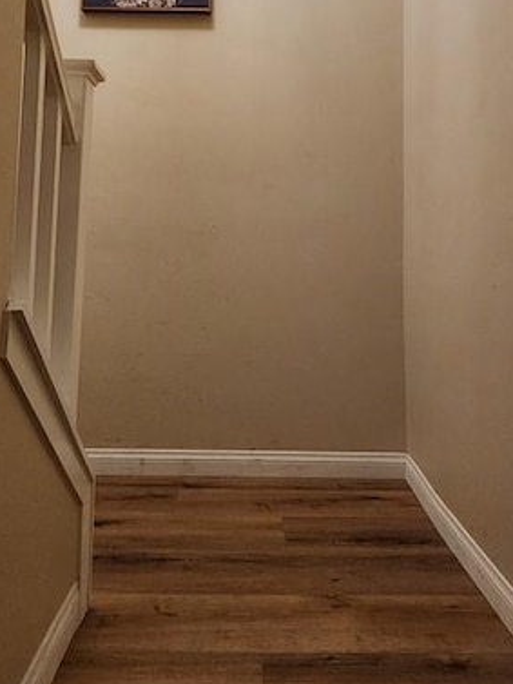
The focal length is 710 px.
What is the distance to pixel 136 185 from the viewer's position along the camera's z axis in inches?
112

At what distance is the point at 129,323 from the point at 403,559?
135 cm

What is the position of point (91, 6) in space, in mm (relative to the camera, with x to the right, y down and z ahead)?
(-679, -1373, 2720)

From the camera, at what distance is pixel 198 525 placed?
2416mm

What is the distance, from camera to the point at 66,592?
5.61 ft

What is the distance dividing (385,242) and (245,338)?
0.69 m

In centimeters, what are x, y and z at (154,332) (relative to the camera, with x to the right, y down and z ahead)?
(-41, -5, 291)

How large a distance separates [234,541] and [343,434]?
82 cm

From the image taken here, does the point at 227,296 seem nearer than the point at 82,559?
No

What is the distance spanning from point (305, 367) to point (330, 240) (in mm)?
518

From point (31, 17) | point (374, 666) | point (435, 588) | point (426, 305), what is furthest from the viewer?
point (426, 305)

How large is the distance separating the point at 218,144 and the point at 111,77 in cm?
52

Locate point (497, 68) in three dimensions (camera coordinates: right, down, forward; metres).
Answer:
(0.64, -0.73, 1.79)

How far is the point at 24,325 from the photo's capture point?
4.18 ft

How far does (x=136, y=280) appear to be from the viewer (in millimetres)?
2892

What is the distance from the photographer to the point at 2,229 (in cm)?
121

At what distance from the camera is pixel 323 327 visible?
2909 mm

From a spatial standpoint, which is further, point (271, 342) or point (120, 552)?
point (271, 342)

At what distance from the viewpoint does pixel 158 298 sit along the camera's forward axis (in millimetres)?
2901

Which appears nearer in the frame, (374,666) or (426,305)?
(374,666)

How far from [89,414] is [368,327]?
45.5 inches

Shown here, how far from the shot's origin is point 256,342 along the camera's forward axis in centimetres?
292

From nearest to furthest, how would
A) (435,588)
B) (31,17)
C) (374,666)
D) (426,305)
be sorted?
(31,17) → (374,666) → (435,588) → (426,305)
